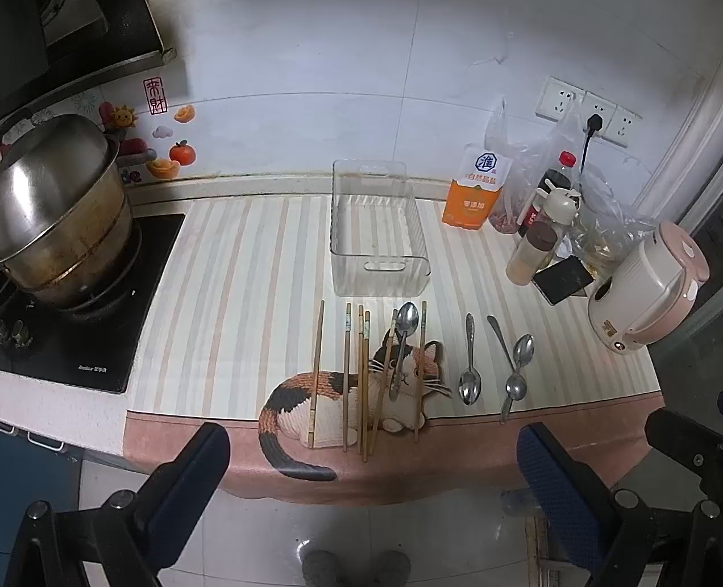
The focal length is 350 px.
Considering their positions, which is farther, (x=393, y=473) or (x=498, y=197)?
(x=498, y=197)

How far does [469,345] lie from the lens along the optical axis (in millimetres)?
541

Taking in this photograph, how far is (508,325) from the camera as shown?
0.572m

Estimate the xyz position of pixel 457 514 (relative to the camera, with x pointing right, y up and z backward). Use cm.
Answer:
(34.3, -78.3, -102.9)

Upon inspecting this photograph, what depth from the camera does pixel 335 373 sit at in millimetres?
500

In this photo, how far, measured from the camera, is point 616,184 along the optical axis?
671 millimetres

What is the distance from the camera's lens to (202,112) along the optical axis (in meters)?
0.560

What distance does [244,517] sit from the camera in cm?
96.9

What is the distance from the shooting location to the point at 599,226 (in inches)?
23.91

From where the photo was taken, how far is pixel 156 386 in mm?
460

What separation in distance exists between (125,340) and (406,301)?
490 millimetres

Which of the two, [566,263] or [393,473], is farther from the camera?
[566,263]

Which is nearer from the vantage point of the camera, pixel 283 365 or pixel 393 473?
pixel 393 473

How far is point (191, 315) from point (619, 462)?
873mm

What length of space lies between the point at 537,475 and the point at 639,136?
0.851 metres

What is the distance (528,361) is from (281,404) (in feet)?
1.308

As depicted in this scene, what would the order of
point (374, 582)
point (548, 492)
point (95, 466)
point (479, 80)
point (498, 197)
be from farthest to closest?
point (95, 466)
point (374, 582)
point (498, 197)
point (479, 80)
point (548, 492)

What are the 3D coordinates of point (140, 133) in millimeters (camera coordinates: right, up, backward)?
(-459, 345, -566)

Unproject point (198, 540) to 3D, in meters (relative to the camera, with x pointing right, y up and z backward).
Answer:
(-0.586, -0.845, -0.894)

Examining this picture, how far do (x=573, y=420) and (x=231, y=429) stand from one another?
1.753ft

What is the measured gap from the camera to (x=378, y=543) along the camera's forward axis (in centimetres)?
95.7

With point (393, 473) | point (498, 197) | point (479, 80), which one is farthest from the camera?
point (498, 197)

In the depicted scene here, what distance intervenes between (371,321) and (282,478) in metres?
0.276
